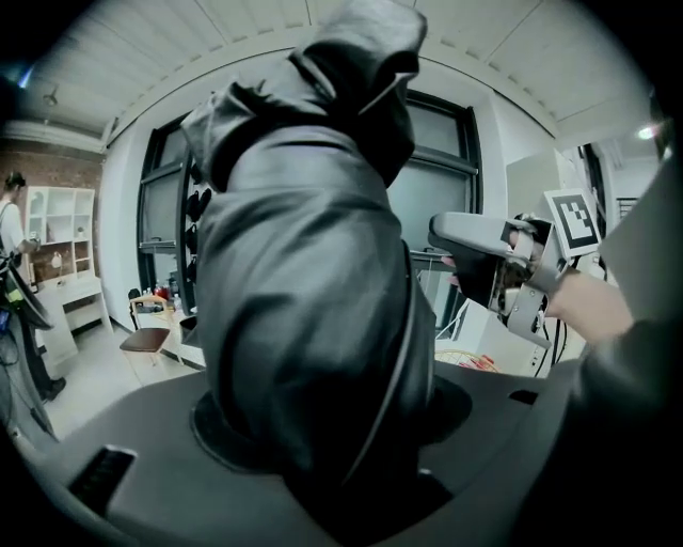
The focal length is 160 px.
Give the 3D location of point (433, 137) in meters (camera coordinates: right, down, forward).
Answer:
(0.833, -1.182, 1.025)

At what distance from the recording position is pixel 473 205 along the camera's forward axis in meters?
0.991

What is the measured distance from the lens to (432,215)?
109.4 cm

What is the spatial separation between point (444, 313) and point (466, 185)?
3.822 ft

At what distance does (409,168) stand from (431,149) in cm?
23.2

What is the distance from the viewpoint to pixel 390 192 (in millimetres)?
1069

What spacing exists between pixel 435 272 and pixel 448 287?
0.186 m

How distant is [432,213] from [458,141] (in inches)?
33.50

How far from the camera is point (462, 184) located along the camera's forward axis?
102.5 cm

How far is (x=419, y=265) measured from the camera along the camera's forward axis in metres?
1.104

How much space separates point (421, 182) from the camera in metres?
1.042

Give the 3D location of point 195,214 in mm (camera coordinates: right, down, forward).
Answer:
(-1278, -529, 1117)

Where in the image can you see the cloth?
(308, 278)

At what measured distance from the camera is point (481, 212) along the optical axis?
96.1 cm

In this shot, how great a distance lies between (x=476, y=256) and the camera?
0.411 ft
